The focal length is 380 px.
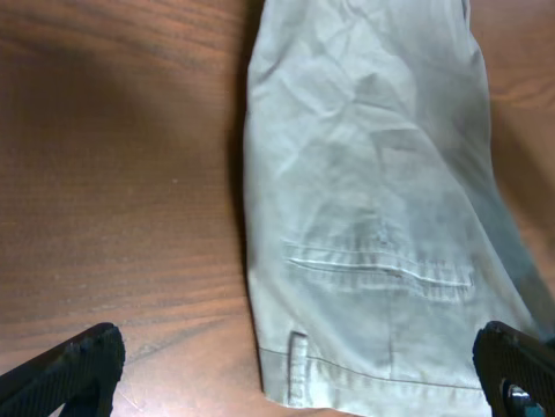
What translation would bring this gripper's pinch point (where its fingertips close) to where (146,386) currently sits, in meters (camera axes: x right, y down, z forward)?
(-0.086, 0.076, 0.141)

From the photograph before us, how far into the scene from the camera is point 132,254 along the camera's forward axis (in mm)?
244

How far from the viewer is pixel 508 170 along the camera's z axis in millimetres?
450

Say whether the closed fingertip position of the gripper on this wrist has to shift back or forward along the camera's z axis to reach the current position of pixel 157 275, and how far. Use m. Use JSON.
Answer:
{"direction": "forward", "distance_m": 0.154}

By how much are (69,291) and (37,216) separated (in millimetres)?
47

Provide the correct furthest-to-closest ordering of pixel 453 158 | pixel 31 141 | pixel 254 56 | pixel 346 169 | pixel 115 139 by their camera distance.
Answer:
pixel 453 158 > pixel 346 169 > pixel 254 56 > pixel 115 139 > pixel 31 141

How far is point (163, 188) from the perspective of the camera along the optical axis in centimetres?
25.9

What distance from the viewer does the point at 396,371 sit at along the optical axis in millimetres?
295

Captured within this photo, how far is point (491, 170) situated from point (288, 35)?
0.275 meters

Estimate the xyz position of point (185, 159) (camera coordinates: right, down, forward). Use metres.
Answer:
(-0.064, -0.035, 0.269)

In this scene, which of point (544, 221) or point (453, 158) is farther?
point (544, 221)

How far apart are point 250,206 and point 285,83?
0.348 ft

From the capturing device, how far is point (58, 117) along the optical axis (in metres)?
0.237

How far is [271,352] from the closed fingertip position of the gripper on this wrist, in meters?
0.188

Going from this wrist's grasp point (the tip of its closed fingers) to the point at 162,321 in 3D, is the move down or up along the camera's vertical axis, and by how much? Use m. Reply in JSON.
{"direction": "down", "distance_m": 0.039}

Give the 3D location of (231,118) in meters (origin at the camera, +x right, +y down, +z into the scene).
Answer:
(-0.034, -0.069, 0.290)

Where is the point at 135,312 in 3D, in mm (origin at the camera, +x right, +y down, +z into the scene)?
(-88, 65, 240)

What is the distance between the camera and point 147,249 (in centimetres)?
24.8

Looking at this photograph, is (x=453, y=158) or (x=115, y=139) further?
(x=453, y=158)

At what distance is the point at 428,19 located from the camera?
1.296ft

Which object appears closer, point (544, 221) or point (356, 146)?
point (356, 146)

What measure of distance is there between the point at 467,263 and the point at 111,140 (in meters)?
0.321

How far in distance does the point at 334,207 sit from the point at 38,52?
0.745 ft

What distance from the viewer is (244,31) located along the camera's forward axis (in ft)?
1.007

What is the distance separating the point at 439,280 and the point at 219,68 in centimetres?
26.2

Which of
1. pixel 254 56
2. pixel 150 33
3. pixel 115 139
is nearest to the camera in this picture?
pixel 115 139

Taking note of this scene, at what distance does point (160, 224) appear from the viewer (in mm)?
254
